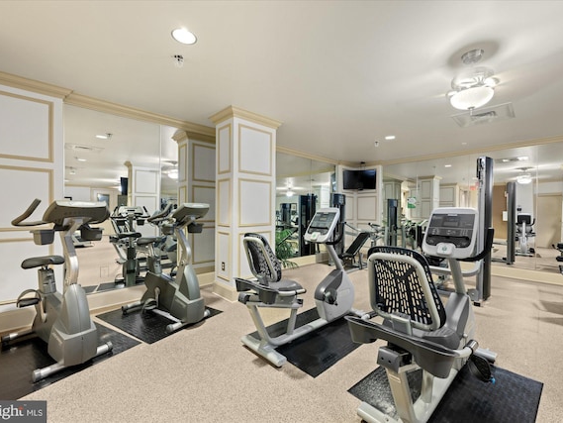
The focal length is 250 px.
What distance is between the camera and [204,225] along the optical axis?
4.64 meters

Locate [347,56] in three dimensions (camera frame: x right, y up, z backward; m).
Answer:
(0.62, 1.43, -2.33)

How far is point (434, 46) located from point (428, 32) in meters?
0.22

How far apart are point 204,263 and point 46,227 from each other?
86.2 inches

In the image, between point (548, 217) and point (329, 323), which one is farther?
point (548, 217)

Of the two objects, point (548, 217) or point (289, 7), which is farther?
point (548, 217)

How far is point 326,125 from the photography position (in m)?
4.30

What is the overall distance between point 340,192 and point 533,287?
15.1 ft

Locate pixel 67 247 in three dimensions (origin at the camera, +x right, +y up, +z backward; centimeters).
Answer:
(-187, -31, -236)

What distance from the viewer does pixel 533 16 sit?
1.74 metres

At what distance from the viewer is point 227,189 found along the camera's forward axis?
12.7ft

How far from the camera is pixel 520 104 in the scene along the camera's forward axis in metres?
3.22

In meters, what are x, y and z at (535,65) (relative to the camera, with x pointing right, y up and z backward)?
(2.47, 1.41, -2.34)

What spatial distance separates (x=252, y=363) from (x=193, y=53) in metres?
2.83

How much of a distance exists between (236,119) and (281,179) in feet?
10.1

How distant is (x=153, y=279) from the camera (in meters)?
3.41

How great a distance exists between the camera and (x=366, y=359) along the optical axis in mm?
2271

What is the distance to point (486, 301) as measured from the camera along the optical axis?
3.66 metres

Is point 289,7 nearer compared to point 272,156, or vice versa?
point 289,7

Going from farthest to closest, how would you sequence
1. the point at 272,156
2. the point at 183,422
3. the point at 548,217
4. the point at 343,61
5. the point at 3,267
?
the point at 548,217, the point at 272,156, the point at 3,267, the point at 343,61, the point at 183,422

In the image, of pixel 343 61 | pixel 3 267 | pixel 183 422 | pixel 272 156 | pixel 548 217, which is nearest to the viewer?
pixel 183 422

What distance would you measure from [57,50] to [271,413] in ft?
11.4

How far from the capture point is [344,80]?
2764mm
